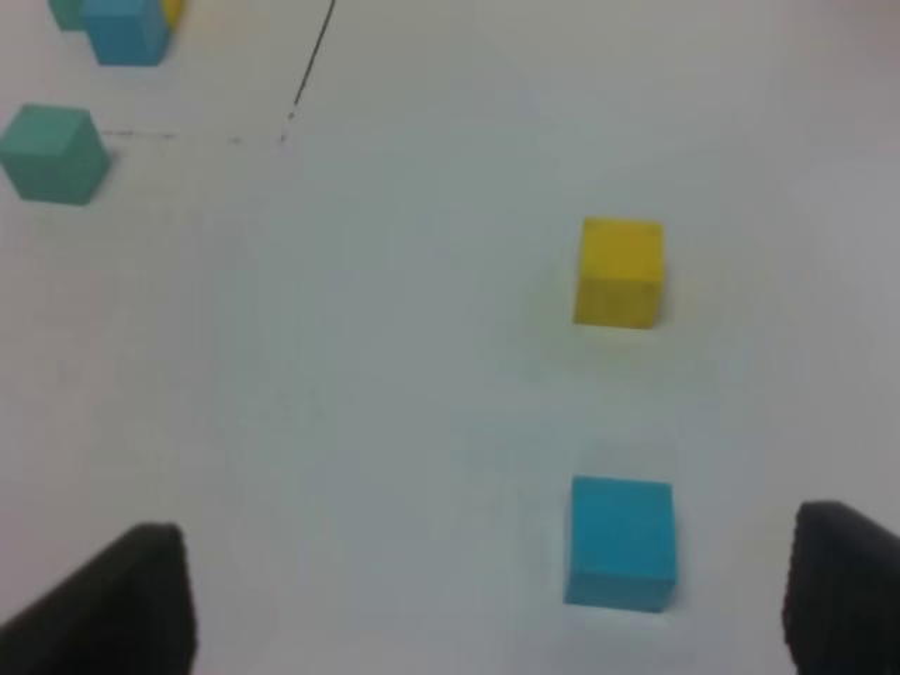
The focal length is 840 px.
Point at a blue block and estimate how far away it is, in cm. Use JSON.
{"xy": [623, 551], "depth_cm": 32.1}
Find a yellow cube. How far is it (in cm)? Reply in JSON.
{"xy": [620, 277], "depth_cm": 40.7}
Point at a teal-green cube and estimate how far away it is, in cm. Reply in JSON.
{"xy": [54, 158], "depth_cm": 46.5}
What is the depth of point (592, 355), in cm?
42.1
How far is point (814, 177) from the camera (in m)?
0.50
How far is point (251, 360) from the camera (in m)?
0.42
